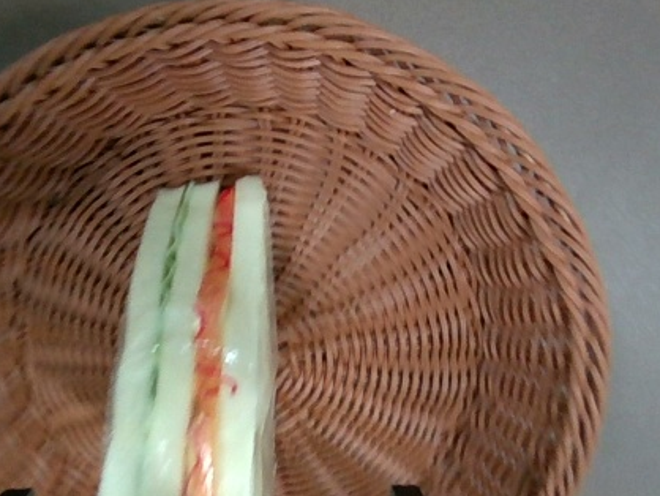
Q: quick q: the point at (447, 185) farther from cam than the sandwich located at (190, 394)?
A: Yes
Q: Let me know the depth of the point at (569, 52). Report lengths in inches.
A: 10.6in
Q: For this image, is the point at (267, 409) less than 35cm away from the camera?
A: Yes
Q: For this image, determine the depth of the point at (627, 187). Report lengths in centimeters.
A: 28.1cm
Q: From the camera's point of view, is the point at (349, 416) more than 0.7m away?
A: No
